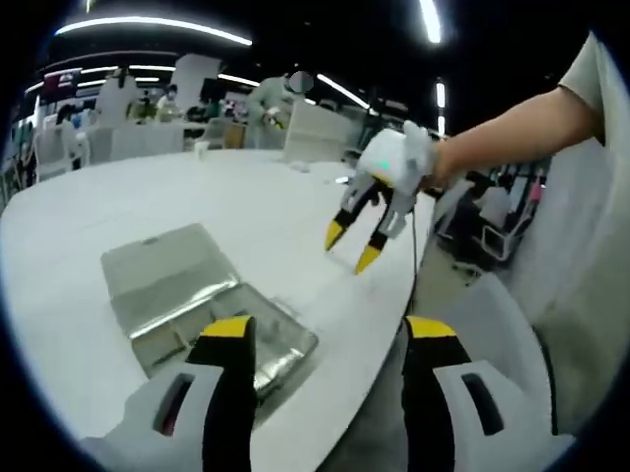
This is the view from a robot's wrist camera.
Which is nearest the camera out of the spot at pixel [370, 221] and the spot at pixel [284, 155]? the spot at pixel [370, 221]
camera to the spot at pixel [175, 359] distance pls 16.7 cm
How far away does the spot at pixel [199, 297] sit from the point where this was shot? 21.5 cm
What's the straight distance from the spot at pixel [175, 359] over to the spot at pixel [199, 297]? 8.3 cm
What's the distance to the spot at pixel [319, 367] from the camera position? 21.8 cm
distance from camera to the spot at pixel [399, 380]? 21.2 cm
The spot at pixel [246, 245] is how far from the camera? 39.7 cm
